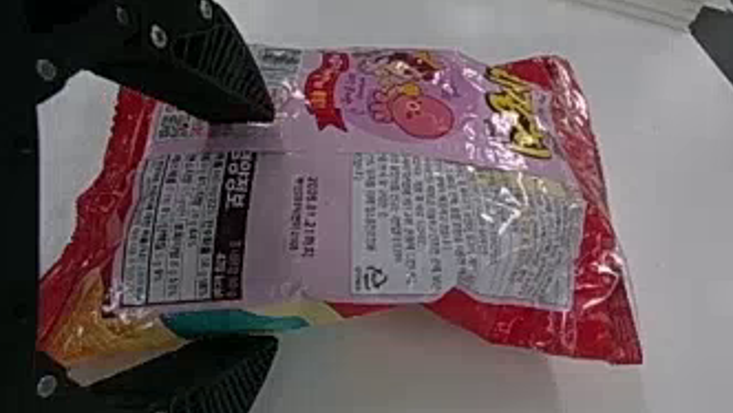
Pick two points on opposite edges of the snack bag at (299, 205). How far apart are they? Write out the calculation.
Physical size ≈ 21.6 cm
Opposite edges: (78, 205), (606, 205)
Apparent size = 606 − 78 = 528 px
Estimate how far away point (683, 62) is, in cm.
48.8
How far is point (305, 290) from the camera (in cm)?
15.5
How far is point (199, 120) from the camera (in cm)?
17.9
